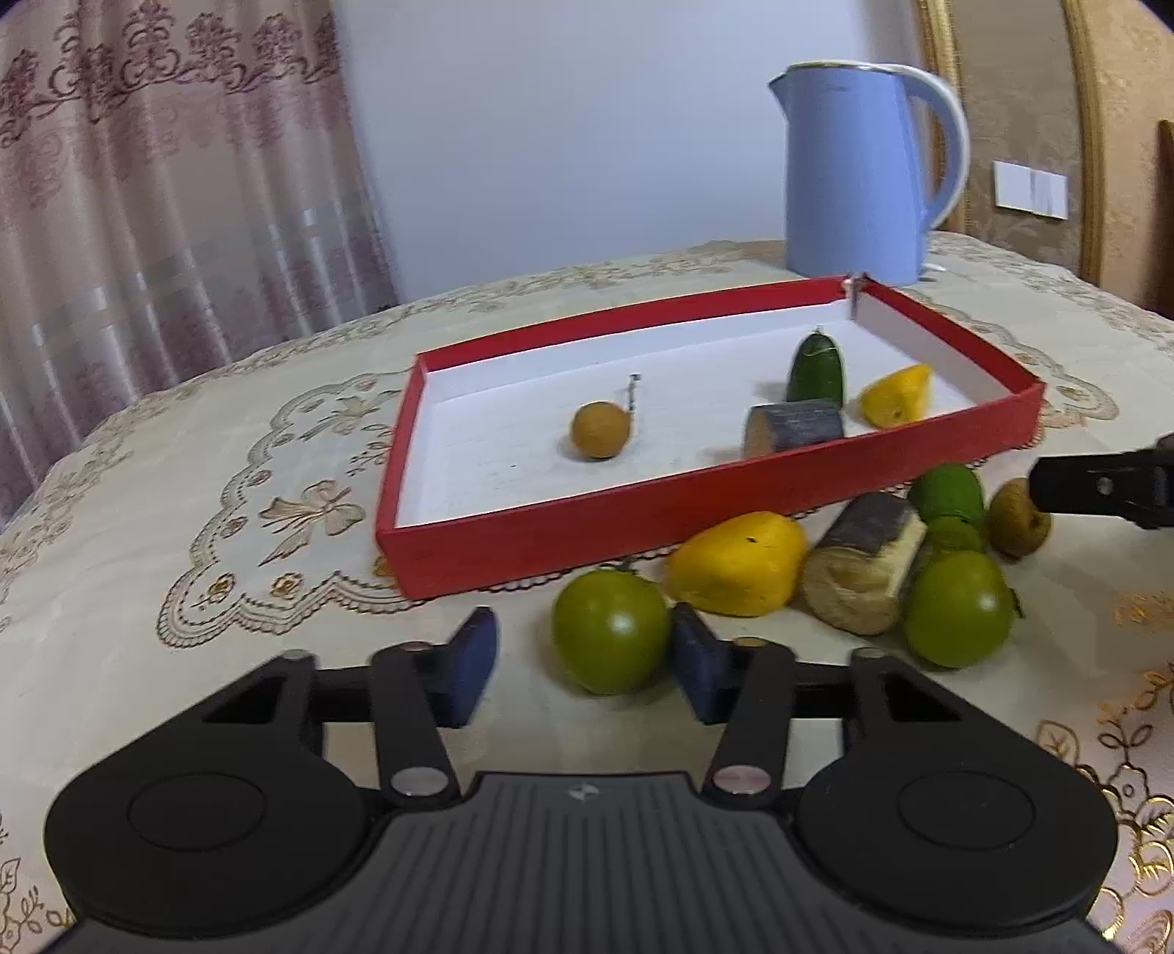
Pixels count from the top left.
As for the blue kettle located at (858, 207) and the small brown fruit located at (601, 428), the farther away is the blue kettle.
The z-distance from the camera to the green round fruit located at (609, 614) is 14.5 cm.
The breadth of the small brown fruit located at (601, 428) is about 2.7 cm.
